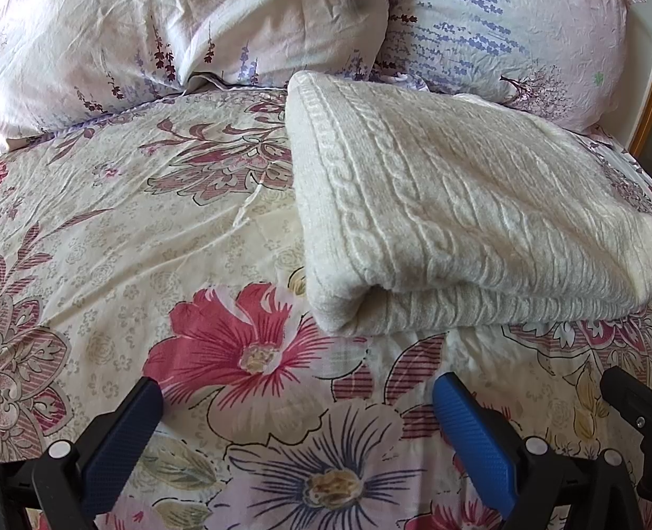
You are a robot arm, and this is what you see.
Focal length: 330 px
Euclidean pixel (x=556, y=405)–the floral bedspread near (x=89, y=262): 242 millimeters.
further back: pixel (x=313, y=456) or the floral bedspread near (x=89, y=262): The floral bedspread near (x=89, y=262).
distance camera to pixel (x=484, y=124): 165 millimeters.
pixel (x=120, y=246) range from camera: 148 millimeters.
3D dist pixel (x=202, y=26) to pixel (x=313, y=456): 346 millimeters.
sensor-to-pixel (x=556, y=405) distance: 108 millimeters.
